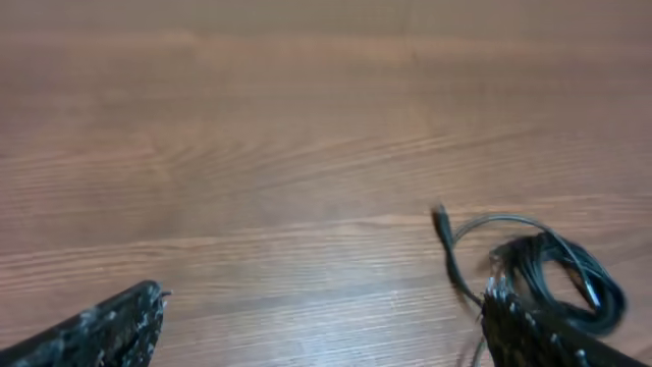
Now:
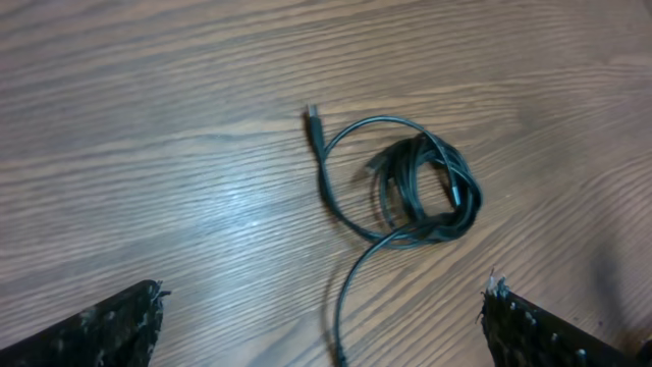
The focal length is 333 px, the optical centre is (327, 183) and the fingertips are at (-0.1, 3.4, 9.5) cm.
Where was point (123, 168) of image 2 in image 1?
[304, 240]
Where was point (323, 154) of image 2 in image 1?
[451, 244]
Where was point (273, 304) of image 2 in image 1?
[410, 364]
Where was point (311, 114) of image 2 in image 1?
[440, 212]
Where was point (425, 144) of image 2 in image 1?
[547, 241]
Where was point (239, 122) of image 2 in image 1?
[384, 216]
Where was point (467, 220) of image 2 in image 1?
[611, 320]
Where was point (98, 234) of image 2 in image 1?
[284, 282]
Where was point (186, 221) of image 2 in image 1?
[343, 282]
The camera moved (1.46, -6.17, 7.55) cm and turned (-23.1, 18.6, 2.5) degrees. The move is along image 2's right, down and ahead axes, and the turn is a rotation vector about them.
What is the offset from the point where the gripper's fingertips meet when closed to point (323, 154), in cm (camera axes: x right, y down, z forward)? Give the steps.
Same point in image 1: (451, 244)
Lens distortion: small
With the camera's turn undone = (451, 244) rotated by (23.1, -18.6, -2.5) degrees = (336, 104)
Parallax in y = 104 − 154 = -50 px
Pixels from centre = 104 − 183 = -79 px
Depth = (focal length × move down − pixels from centre × move ahead) / parallax = (333 × (-6.17) − (-79) × 7.55) / (-50) = (-2054.61 − (-596.45)) / (-50) = -1458.16 / (-50) = 29.2 cm
Right of the camera = (x − centre x) × depth / focal length = (323 − 327) × 29.2 / 333 = -0.4 cm
Down from the camera = (y − centre y) × depth / focal length = (154 − 183) × 29.2 / 333 = -2.5 cm
Offset = (right, down, depth) − fingertips = (-0.4, -2.5, 29.2) − (-0.1, 3.4, 9.5) = (-0.3, -5.9, 19.7) cm
Would the fingertips close on that exact spot? no
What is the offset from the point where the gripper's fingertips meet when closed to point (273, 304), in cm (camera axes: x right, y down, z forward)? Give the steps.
Same point in image 1: (410, 364)
Lens distortion: small
With the camera's turn undone = (410, 364) rotated by (23.1, -18.6, -2.5) degrees = (300, 210)
Parallax in y = 210 − 304 = -94 px
Pixels from centre = 210 − 183 = 27 px
Depth = (focal length × move down − pixels from centre × move ahead) / parallax = (333 × (-6.17) − 27 × 7.55) / (-94) = (-2054.61 − 203.85) / (-94) = -2258.46 / (-94) = 24.0 cm
Right of the camera = (x − centre x) × depth / focal length = (273 − 327) × 24.0 / 333 = -3.9 cm
Down from the camera = (y − centre y) × depth / focal length = (304 − 183) × 24.0 / 333 = 8.7 cm
Offset = (right, down, depth) − fingertips = (-3.9, 8.7, 24.0) − (-0.1, 3.4, 9.5) = (-3.8, 5.3, 14.5) cm
Would the fingertips close on that exact spot? no
